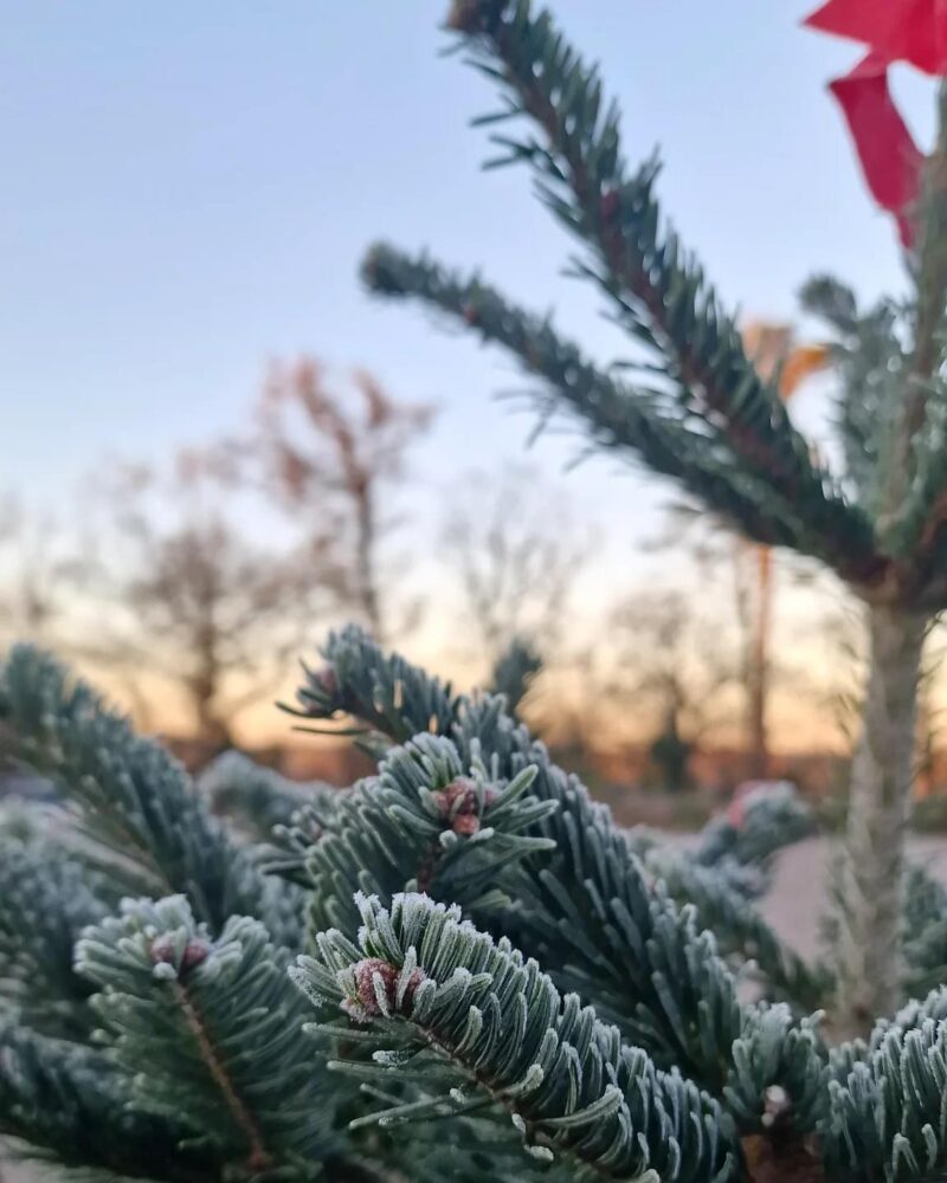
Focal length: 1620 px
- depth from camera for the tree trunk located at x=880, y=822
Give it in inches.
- Roughly 22.5 inches.
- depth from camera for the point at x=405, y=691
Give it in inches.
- Roughly 20.1 inches.
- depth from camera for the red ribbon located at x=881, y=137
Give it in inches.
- Roughly 22.2 inches.
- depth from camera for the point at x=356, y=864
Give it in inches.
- Roughly 17.5 inches.
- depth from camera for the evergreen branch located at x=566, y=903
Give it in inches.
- Roughly 18.5 inches.
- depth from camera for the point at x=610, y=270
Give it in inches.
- Roughly 20.7 inches.
